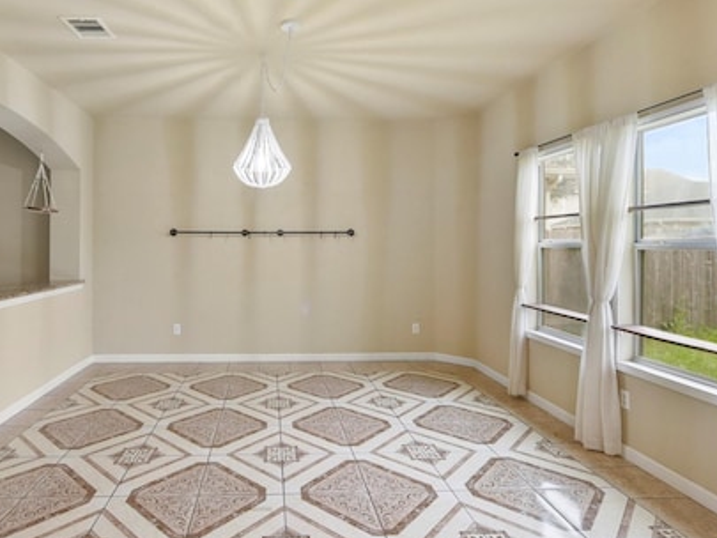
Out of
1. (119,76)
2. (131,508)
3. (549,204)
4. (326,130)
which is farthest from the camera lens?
(326,130)

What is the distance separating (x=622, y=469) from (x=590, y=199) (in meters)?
1.71

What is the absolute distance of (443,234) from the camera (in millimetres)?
5767

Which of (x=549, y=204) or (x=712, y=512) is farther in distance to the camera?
(x=549, y=204)

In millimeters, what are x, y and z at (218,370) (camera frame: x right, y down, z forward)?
(-1506, 1071, 5096)

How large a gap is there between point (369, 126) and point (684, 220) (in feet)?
10.9

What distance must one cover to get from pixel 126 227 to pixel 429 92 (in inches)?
138

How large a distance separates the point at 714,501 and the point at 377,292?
3.39 m

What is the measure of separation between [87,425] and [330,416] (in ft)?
6.11

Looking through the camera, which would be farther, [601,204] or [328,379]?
[328,379]

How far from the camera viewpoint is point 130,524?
238cm

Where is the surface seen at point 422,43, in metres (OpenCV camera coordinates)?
(0.43, -1.58, 3.42)

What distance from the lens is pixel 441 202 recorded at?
18.8 ft

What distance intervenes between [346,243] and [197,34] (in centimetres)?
305

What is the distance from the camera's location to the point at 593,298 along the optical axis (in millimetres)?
3580

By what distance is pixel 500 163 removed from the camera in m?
5.02

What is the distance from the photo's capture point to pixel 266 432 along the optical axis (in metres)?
3.60

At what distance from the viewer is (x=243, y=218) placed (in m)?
5.40

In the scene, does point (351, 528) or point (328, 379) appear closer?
point (351, 528)

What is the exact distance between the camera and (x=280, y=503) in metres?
2.69

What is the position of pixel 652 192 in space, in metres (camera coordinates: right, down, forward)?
(1.77, -0.49, 3.31)

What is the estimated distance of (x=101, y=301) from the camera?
5.14 meters

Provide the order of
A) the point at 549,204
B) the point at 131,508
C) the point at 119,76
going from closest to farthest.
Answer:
the point at 131,508
the point at 119,76
the point at 549,204
